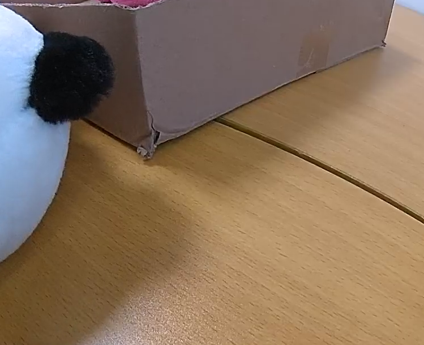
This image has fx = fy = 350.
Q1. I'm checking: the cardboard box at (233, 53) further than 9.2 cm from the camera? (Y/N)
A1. Y

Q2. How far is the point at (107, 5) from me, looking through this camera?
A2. 13.8 cm

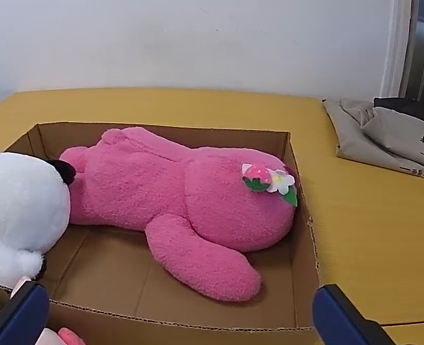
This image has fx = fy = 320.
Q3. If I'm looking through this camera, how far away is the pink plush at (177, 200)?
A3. 35.4 cm

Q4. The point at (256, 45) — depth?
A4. 90.6 cm

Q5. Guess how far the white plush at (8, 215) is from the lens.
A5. 27.8 cm

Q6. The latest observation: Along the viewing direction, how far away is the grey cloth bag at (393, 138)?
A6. 63.1 cm

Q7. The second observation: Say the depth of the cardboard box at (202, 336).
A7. 22.0 cm

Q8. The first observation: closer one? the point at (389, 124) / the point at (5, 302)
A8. the point at (5, 302)

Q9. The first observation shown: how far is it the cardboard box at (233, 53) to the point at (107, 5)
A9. 7.8 cm

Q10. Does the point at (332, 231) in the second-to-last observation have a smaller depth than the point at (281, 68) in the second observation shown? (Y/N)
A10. Y

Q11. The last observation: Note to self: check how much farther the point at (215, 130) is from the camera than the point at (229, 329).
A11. 28.8 cm

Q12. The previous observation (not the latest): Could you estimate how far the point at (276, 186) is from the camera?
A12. 17.1 cm

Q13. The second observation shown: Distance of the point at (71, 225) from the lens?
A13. 40.6 cm

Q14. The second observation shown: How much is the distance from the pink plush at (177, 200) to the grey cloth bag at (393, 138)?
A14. 54.1 cm

